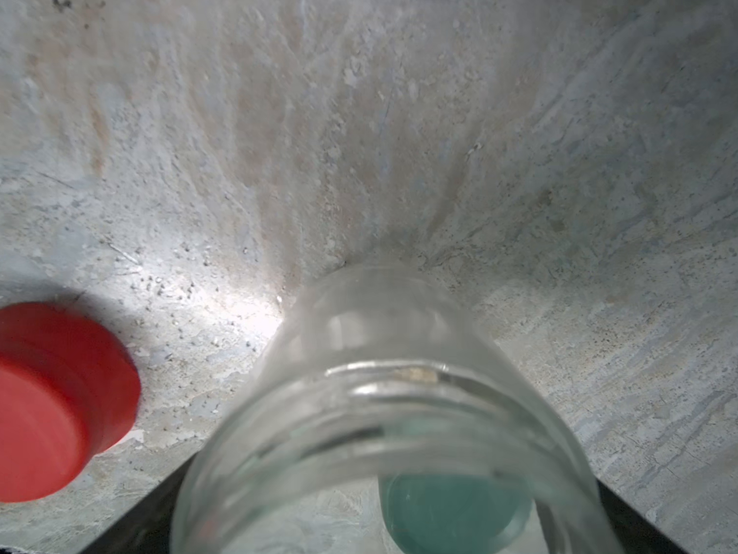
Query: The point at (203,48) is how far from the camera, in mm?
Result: I'd say 115 mm.
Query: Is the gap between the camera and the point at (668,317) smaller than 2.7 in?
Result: No.
